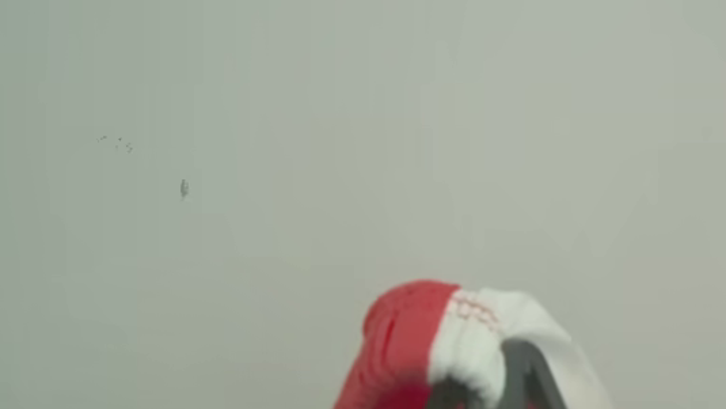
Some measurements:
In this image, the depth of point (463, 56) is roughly 14 inches.
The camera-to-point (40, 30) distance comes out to 12 inches.
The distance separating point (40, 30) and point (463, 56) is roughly 7 inches.
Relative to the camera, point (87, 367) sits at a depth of 14 inches.
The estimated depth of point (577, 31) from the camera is 14 inches.
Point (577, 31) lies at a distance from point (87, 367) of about 12 inches.
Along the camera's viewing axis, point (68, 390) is 14 inches out.
